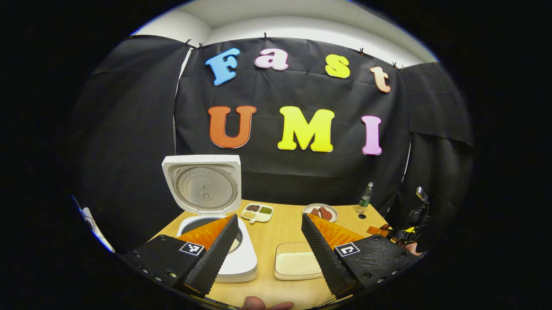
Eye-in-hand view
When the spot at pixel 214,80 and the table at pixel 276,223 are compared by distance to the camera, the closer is the table at pixel 276,223.
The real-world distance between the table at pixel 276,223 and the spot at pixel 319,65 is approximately 1057mm.
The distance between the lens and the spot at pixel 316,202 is 841mm.
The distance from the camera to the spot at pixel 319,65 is 670mm.
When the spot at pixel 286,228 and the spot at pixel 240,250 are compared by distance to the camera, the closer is the spot at pixel 240,250.
